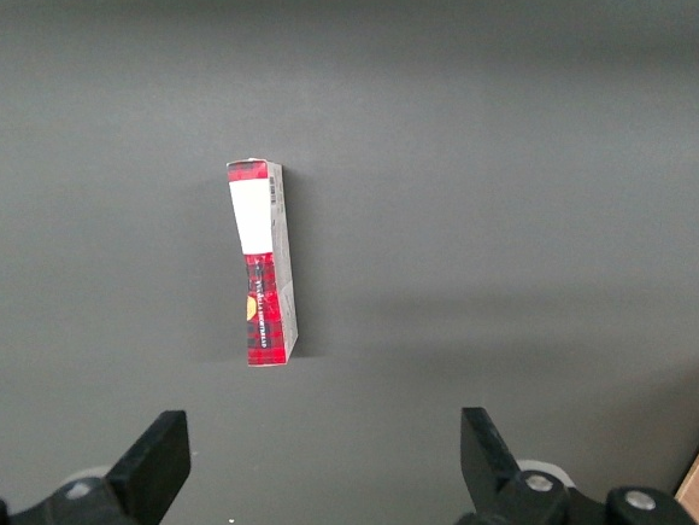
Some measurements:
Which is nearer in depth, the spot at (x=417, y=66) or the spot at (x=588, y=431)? the spot at (x=417, y=66)
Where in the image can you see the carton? (x=263, y=263)
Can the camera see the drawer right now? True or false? false
